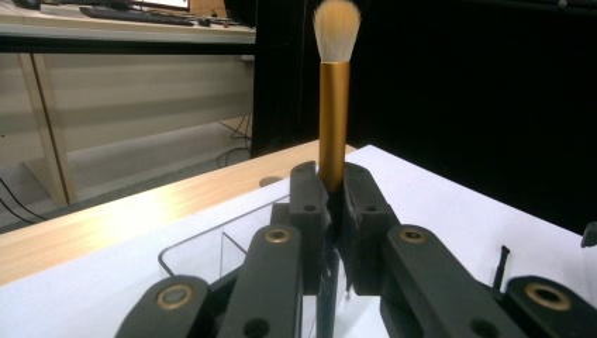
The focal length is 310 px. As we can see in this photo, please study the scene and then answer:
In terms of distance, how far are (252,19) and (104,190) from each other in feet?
4.16

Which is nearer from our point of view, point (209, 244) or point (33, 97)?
point (209, 244)

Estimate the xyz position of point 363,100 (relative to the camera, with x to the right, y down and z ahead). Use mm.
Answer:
(277, -291, 1300)

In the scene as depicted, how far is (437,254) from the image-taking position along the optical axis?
6.4 centimetres

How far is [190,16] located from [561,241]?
5.771 ft

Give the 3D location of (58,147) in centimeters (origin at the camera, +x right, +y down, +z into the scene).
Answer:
(-95.0, -8.7, 119.6)

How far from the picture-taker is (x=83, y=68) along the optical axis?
3.767ft

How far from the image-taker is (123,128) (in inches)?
53.61

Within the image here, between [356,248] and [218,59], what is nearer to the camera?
[356,248]

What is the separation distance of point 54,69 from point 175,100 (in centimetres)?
49.4

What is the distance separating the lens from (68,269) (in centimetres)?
26.2

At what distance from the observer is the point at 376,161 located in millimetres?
564

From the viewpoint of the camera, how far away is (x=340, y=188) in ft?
0.32

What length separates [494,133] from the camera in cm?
100.3

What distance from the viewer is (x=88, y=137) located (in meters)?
1.26

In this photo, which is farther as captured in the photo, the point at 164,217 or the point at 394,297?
the point at 164,217

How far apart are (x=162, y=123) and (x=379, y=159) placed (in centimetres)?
125.5

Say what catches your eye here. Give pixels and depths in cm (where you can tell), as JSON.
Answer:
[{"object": "clear compartment organizer", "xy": [213, 247]}, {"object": "makeup brush", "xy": [334, 106], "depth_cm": 8.8}]
